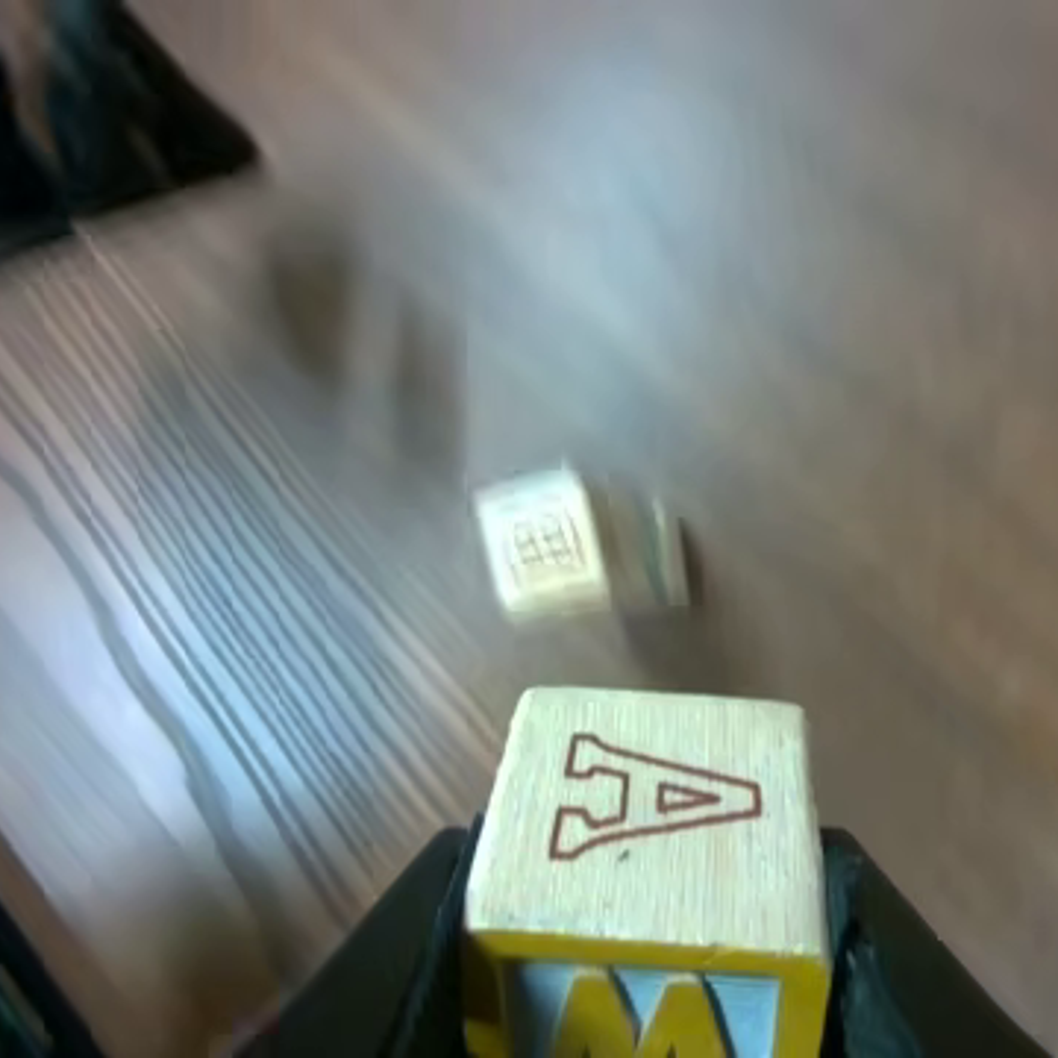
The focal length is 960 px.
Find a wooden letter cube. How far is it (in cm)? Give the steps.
Location: (645, 886)
Edge pixels: (471, 872), (821, 872)
Span in pixels = 821 - 471 = 350 px
Actual span ≈ 3.0 cm
Distance from the camera = focal length × actual span / span in pixels = 960 × 3.0 / 350 = 8.2 cm
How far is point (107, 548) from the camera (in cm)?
41.2
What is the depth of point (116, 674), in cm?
40.4
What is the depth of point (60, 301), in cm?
43.2
